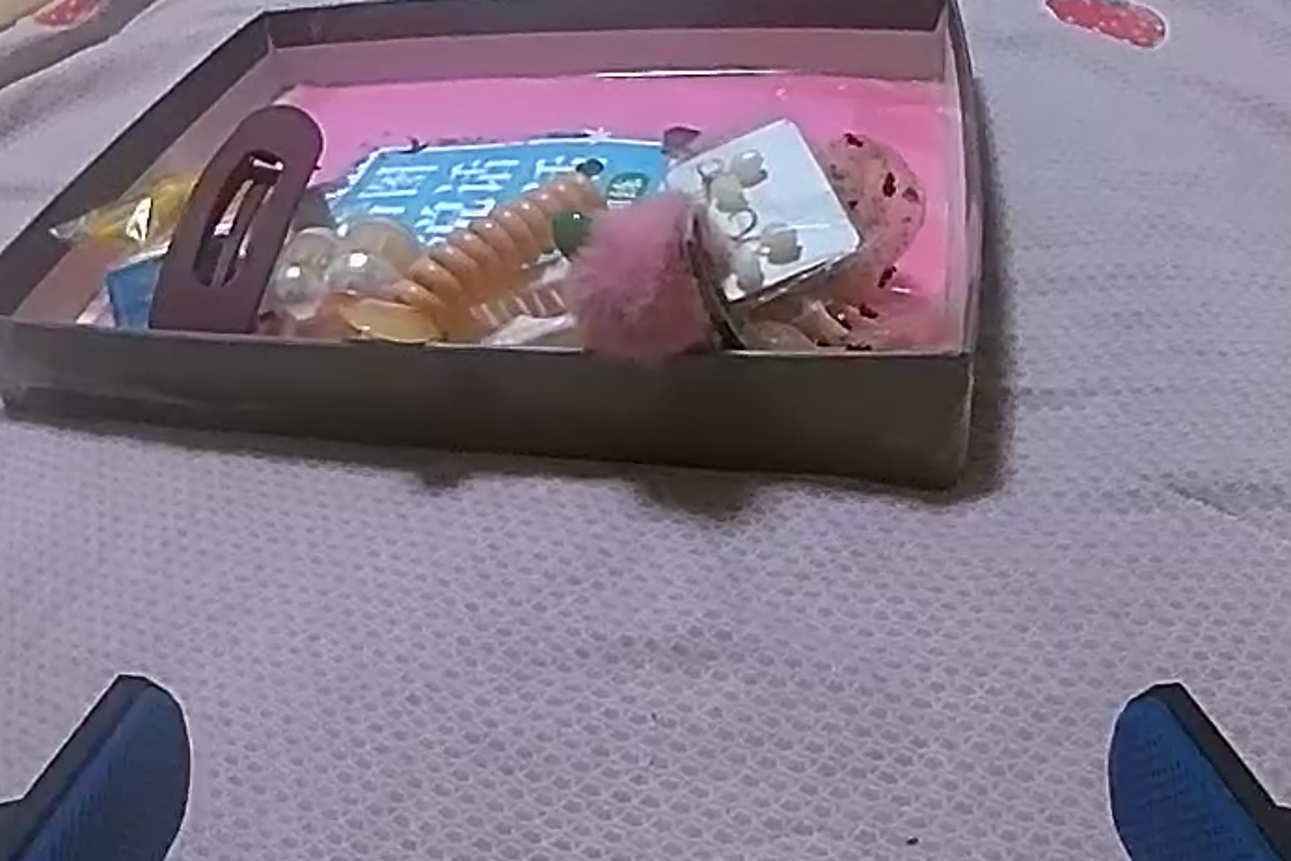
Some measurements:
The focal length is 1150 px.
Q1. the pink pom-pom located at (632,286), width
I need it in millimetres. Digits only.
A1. 29

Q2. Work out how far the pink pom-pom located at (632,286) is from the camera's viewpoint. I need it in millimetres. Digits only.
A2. 248

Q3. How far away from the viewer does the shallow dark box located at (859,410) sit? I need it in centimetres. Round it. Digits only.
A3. 26

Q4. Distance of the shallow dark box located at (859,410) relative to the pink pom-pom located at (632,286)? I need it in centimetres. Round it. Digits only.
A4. 6

